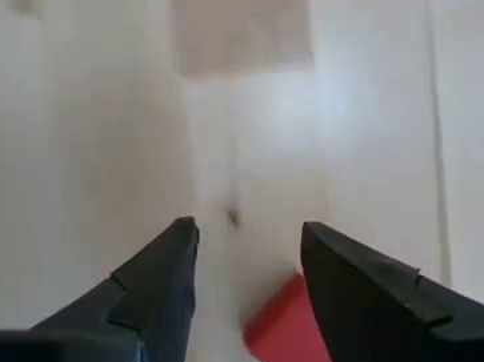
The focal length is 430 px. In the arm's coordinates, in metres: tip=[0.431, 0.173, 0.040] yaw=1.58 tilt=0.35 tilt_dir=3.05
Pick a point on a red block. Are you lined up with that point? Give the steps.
Red block: at (283, 338)
Going straight down, the gripper lands at: (240, 218)
Error right in the picture ≈ 0.015 m
Error up in the picture ≈ -0.041 m
Picture right, in the arm's axes = (cos(yaw), sin(yaw)) = (cos(1.58), sin(1.58)) = (-0.009, 1.000)
Picture up, in the arm's axes = (-sin(yaw), cos(yaw)) = (-1.000, -0.009)
Move = error right · picture right + error up · picture up = 0.015 · (-0.009, 1.000) + (-0.041) · (-1.000, -0.009) = (0.041, 0.015) m
Target = tip + move = (0.431, 0.173) + (0.041, 0.015) = (0.472, 0.188) m
Length of the move = √(0.041² + 0.015²) = 0.044 m
Lined up (within 0.02 m)? 0.044 ≥ 0.02, so no
